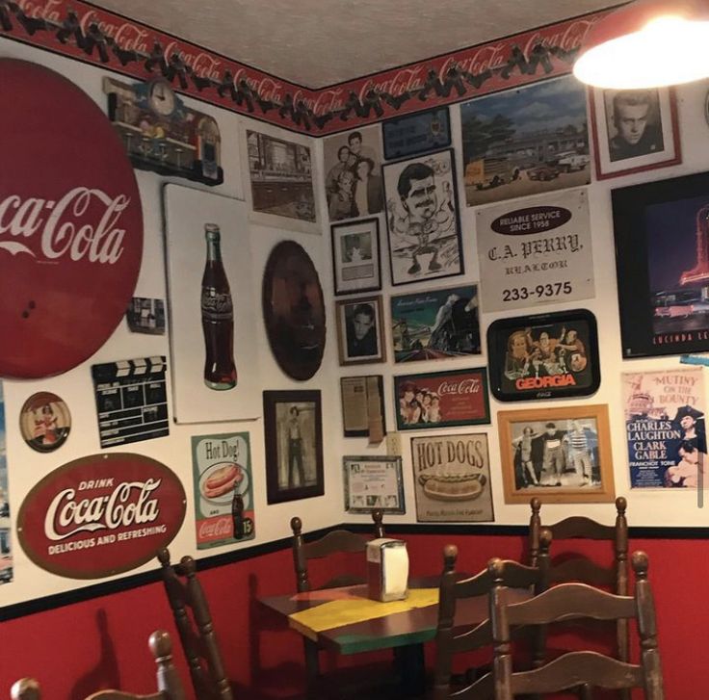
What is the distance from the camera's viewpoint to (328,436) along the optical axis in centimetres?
394

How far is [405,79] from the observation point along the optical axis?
3770 millimetres

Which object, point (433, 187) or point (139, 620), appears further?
point (433, 187)

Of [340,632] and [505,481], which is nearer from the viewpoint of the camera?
[340,632]

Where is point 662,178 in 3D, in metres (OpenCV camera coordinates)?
(1.13, -0.63, 3.25)

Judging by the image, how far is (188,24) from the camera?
3.17 metres

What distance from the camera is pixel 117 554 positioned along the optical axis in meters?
2.89

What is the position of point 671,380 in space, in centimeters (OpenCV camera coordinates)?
(114, 11, 321)

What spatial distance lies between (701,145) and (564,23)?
27.9 inches

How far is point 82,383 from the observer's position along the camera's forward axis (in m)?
2.85

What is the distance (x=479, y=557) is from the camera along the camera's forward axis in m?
3.59

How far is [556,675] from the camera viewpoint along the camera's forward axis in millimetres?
2043

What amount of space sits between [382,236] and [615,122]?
107 cm

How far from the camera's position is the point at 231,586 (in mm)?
3340

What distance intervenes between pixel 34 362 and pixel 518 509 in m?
1.91

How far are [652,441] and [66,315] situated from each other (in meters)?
2.08

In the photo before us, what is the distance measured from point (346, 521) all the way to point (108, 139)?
1.92 meters

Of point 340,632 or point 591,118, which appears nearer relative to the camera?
point 340,632

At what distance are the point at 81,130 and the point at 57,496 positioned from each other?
1.16 meters

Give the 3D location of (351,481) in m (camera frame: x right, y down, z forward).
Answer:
(-0.01, 0.58, 3.93)

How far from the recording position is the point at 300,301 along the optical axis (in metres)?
3.82
